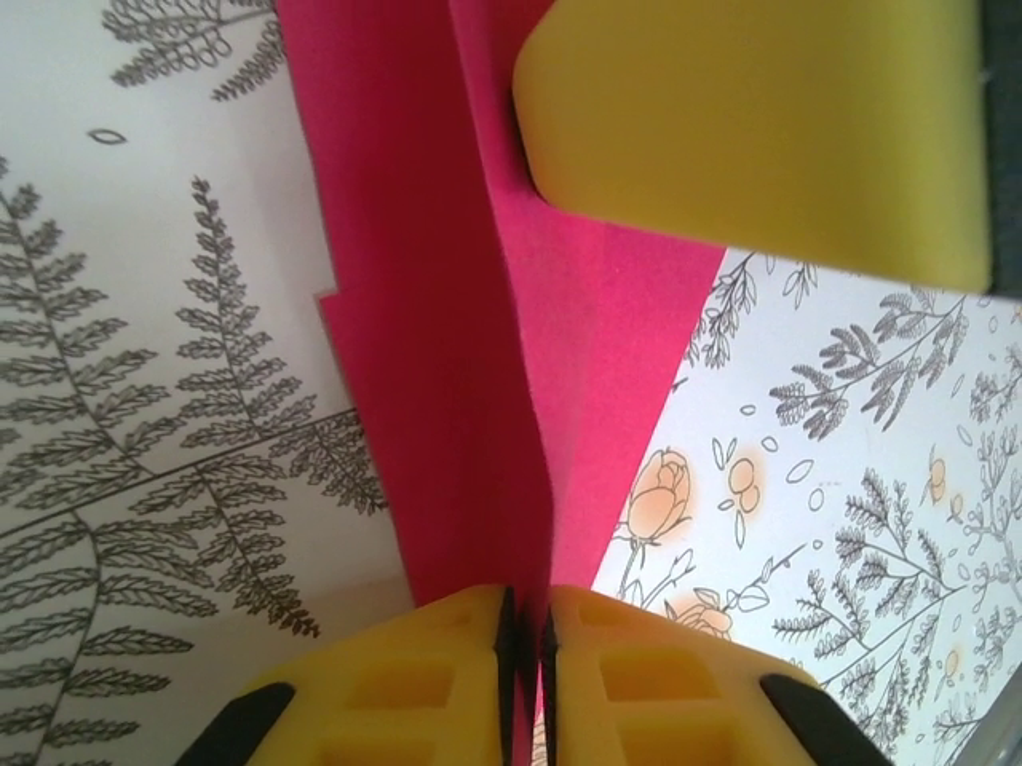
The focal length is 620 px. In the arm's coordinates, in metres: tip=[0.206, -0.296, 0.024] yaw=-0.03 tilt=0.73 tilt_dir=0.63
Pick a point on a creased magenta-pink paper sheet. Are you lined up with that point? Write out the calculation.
Creased magenta-pink paper sheet: at (508, 331)
Where the gripper would land if lowered straight down: (488, 590)
Gap right in the image ≈ -0.004 m
Gap up in the image ≈ 0.042 m
Image right, in the arm's axes = (cos(yaw), sin(yaw)) = (cos(-0.03), sin(-0.03)) = (1.000, -0.030)
Image up, in the arm's axes = (-sin(yaw), cos(yaw)) = (0.030, 1.000)
Move = gap right * image right + gap up * image up = -0.004 * (1.000, -0.030) + 0.042 * (0.030, 1.000) = (-0.003, 0.042) m
Target = tip + move = (0.206, -0.296) + (-0.003, 0.042) = (0.203, -0.254) m
Length of the move = sqrt((-0.003)^2 + 0.042^2) = 0.042 m
Lined up (within 0.02 m)? 0.042 >= 0.02, so no
